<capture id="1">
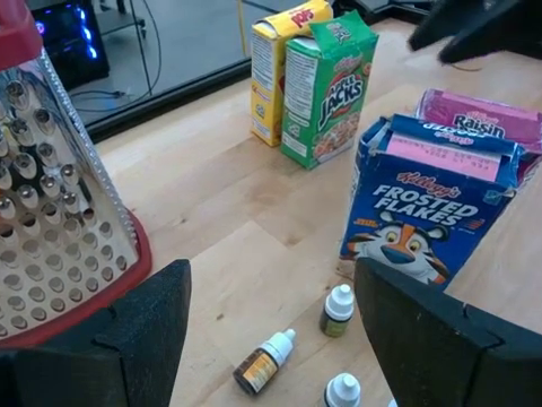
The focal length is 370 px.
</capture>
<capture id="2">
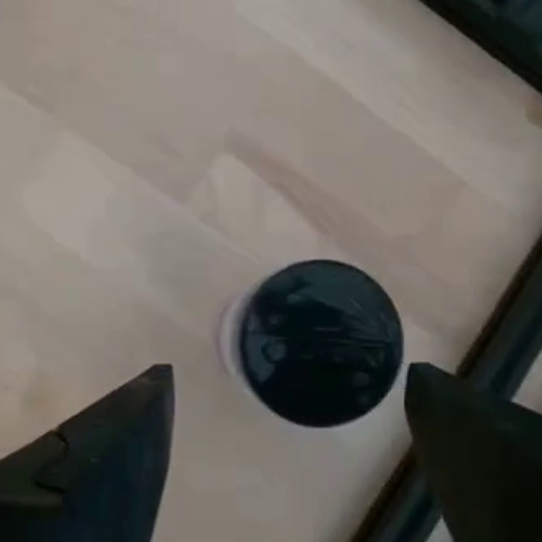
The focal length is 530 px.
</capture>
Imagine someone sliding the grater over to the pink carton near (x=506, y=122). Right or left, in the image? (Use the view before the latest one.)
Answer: right
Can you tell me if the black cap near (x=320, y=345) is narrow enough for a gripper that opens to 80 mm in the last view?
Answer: Yes
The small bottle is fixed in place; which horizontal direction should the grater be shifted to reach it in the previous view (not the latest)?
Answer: right
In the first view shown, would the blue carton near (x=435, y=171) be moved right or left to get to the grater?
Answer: left
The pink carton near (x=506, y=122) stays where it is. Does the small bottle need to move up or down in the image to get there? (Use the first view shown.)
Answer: up
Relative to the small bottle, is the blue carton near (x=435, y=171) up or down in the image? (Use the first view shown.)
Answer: up
